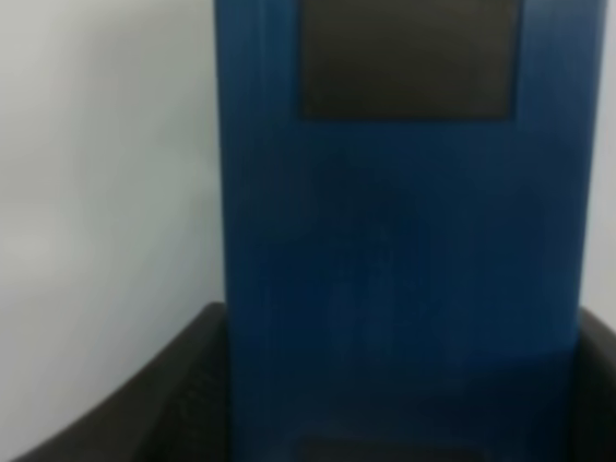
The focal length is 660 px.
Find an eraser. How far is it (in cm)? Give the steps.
Position in the image: (405, 212)
Edge pixels: (223, 199), (587, 199)
Span in the image = 587 - 223 = 364 px
True span ~ 5.1 cm
Distance = focal length * true span / span in the image = 660 * 5.1 / 364 = 9.2 cm
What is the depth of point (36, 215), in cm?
15.8
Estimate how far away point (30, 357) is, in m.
0.16
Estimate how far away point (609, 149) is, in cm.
14.1
